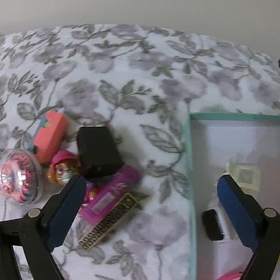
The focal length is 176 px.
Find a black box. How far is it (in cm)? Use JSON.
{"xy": [97, 152], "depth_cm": 17.8}
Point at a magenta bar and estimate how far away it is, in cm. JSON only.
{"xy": [111, 195], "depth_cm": 16.7}
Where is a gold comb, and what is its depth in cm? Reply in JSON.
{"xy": [108, 221], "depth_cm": 15.8}
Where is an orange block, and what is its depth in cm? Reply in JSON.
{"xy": [51, 135], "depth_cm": 19.5}
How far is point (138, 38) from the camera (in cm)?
31.2
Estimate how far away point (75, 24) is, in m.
0.353
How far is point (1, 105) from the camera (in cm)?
23.4
